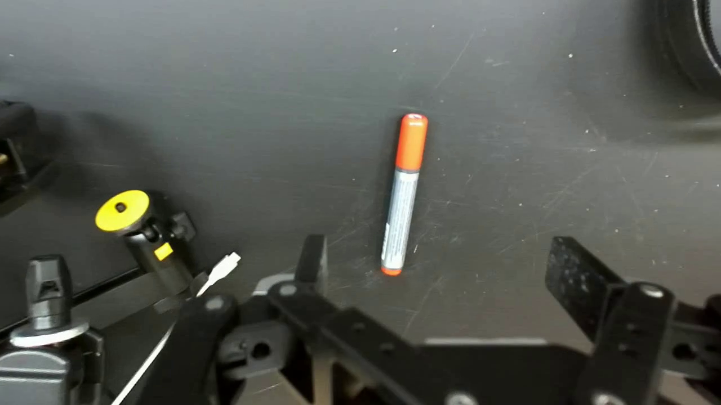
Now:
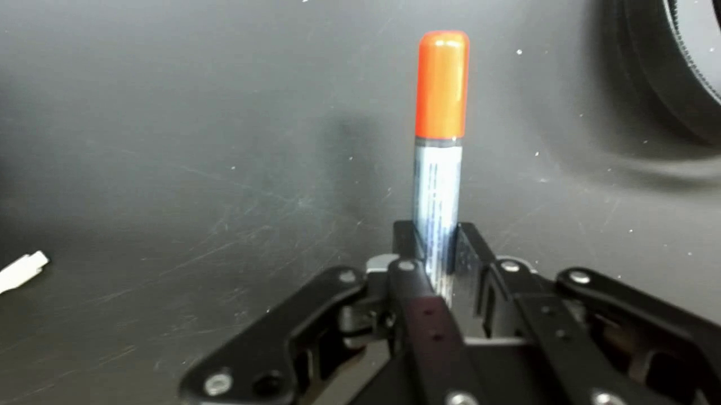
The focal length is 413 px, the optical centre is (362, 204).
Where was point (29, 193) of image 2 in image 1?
[220, 216]
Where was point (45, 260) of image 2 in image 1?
[238, 257]
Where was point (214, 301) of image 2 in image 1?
[350, 267]
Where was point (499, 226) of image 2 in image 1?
[556, 189]
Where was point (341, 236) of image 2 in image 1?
[435, 213]
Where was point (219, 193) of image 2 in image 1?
[345, 197]
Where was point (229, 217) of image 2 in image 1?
[354, 212]
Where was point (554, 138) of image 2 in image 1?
[601, 116]
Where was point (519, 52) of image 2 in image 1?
[570, 55]
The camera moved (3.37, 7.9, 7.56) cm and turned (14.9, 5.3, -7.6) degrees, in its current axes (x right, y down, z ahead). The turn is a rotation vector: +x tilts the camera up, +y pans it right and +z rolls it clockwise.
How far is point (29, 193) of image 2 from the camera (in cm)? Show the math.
In image 1: (220, 216)
Lens distortion: small
Corrected for the turn = (220, 216) rotated by (-14.9, -5.3, 7.6) degrees = (162, 306)
Disparity in x = 162 - 29 = 133 px
Pixels from centre = 162 - 362 = -200 px
Depth = (focal length * move right - pixels from centre * move ahead) / disparity = (413 * 3.37 - (-200) * 7.56) / 133 = (1391.81 - (-1512)) / 133 = 2903.81 / 133 = 21.8 cm
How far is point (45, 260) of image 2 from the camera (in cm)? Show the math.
In image 1: (238, 257)
Lens distortion: small
Corrected for the turn = (238, 257) rotated by (-14.9, -5.3, 7.6) degrees = (171, 354)
Disparity in x = 171 - 45 = 126 px
Pixels from centre = 171 - 362 = -191 px
Depth = (focal length * move right - pixels from centre * move ahead) / disparity = (413 * 3.37 - (-191) * 7.56) / 126 = (1391.81 - (-1443.96)) / 126 = 2835.77 / 126 = 22.5 cm
